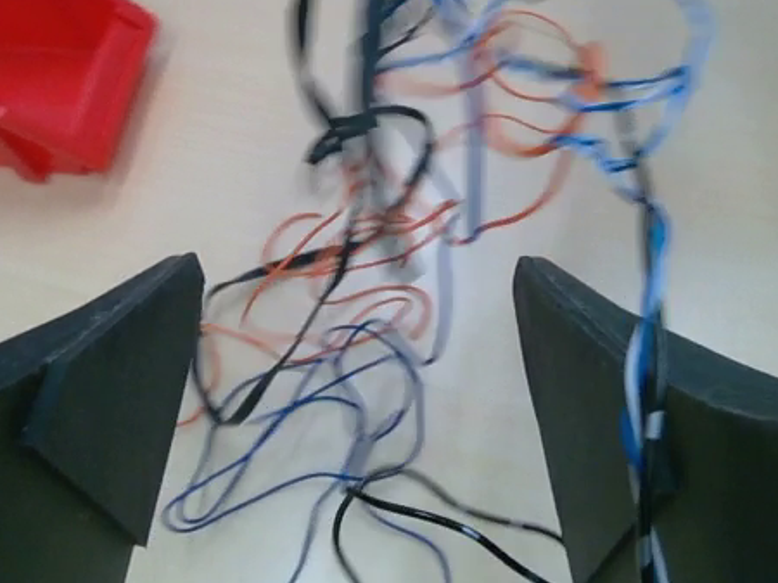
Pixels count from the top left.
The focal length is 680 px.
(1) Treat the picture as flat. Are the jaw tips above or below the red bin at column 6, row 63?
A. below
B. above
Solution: A
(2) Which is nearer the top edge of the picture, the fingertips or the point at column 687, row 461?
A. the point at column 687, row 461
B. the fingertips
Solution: B
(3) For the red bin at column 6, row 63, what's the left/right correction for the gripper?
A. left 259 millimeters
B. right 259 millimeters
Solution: A
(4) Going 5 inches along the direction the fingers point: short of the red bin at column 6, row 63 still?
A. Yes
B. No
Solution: A
